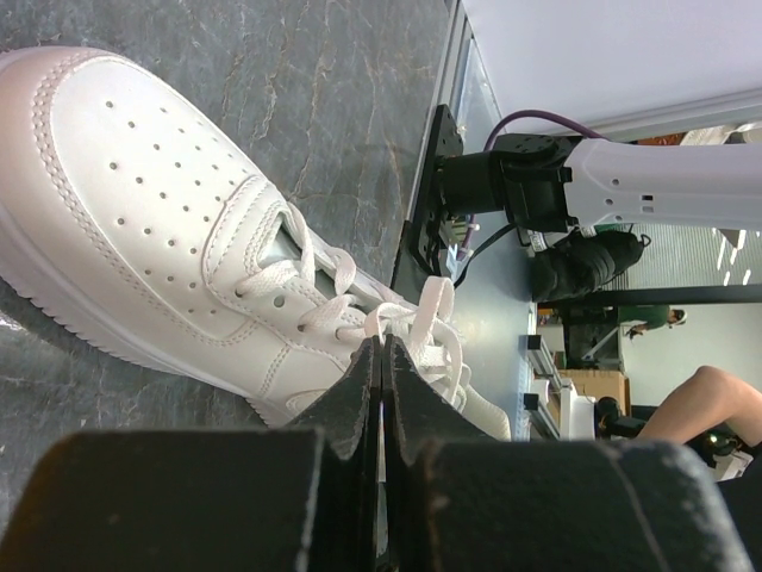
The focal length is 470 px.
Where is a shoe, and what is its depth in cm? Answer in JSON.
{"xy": [147, 235], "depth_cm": 14.1}
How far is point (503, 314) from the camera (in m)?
0.729
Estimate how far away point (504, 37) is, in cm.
66.3
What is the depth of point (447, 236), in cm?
49.5
